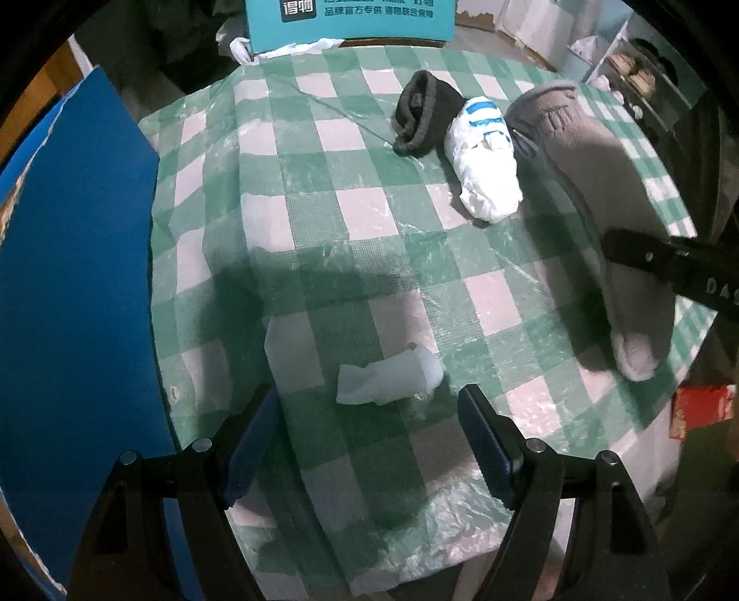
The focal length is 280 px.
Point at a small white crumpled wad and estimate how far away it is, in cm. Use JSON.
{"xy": [388, 377], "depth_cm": 11.9}
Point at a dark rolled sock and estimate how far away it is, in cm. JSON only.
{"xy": [423, 115], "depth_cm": 14.6}
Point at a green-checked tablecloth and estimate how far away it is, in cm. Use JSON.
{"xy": [323, 222], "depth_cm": 14.6}
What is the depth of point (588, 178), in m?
0.111
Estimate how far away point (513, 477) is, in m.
0.062
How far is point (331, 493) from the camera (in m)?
0.109
